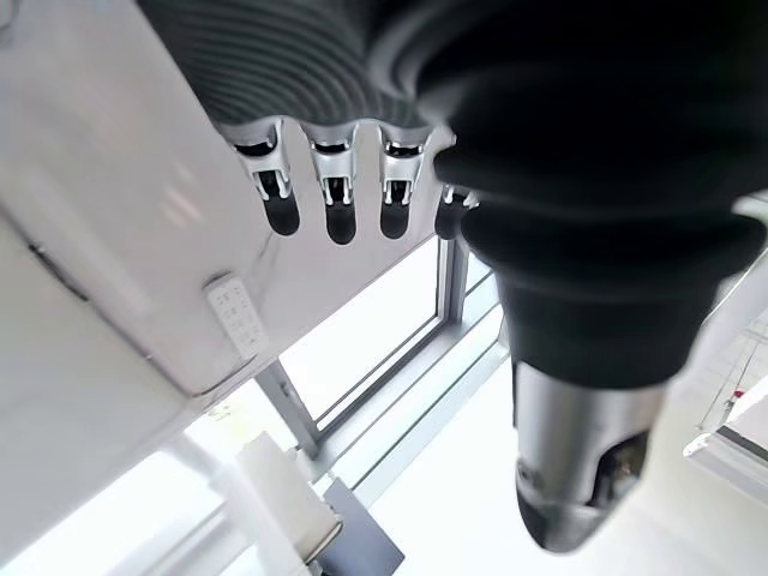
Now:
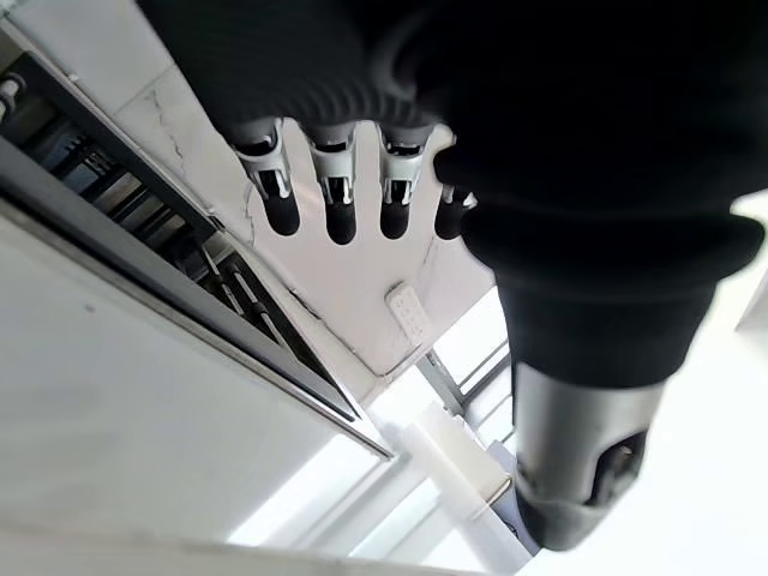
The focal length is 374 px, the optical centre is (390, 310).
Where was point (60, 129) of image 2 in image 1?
out of view
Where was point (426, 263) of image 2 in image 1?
[264, 256]
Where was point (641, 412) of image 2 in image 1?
on the gripper
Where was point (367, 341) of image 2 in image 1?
[172, 344]
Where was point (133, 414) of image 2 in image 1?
out of view
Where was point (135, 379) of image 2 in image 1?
out of view
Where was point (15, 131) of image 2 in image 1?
out of view
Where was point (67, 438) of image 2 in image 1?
out of view
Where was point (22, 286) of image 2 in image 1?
out of view
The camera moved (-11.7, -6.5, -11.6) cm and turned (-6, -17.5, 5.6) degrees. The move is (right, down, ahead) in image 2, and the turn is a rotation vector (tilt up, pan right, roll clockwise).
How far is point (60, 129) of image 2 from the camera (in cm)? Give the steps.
In image 1: out of view, so can't triangulate
Estimated depth ≈ 32.8 cm
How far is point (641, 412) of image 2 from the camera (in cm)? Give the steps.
In image 1: it moves with the camera, so can't triangulate
Estimated depth ≈ 6.8 cm
